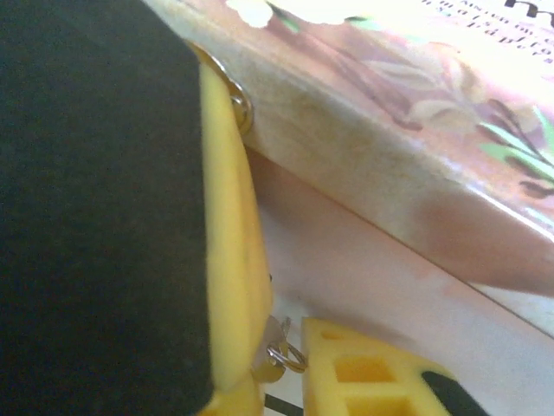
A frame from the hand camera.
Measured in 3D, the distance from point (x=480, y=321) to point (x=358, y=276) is 0.9 in.
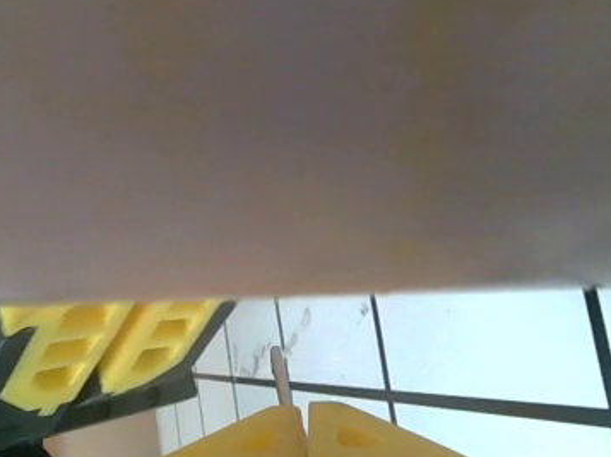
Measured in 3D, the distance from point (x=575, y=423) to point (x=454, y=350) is 1.8 in.
